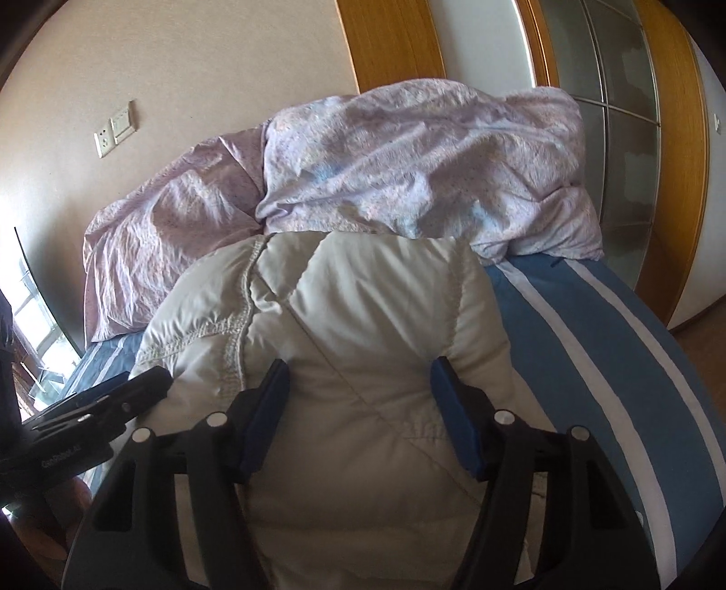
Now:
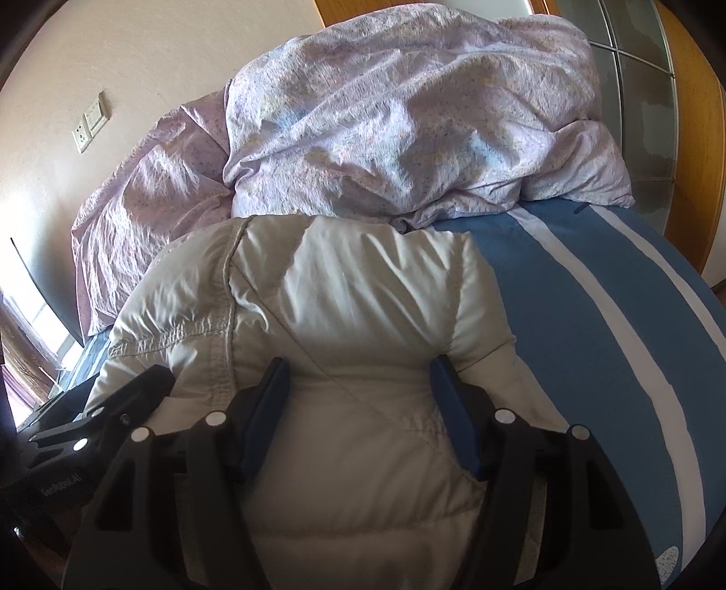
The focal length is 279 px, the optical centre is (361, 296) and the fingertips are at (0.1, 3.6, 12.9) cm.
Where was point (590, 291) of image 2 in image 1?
[557, 331]
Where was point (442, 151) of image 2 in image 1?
[449, 215]
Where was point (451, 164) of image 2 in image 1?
[455, 226]
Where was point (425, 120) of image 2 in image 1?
[441, 191]
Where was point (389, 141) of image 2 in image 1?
[411, 206]
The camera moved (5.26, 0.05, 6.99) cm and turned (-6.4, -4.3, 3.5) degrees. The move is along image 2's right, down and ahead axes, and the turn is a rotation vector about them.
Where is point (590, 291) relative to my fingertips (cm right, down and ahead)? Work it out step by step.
Match in image 1: (557, 331)
Lens distortion: too large to triangulate
Depth by eye ≈ 18.8 cm
Right of the camera ≈ 20.5 cm
Down from the camera ≈ -0.4 cm
Offset = (right, down, depth) - fingertips = (20.5, -0.4, 18.8) - (0.1, 3.6, 12.9) = (20.4, -4.0, 5.9) cm
Between the fingers? no
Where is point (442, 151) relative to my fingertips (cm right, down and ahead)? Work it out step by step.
Match in image 1: (449, 215)
Lens distortion: too large to triangulate
Depth by eye ≈ 27.0 cm
Right of the camera ≈ 8.9 cm
Down from the camera ≈ -16.0 cm
Offset = (right, down, depth) - fingertips = (8.9, -16.0, 27.0) - (0.1, 3.6, 12.9) = (8.8, -19.6, 14.1) cm
Between the fingers? no
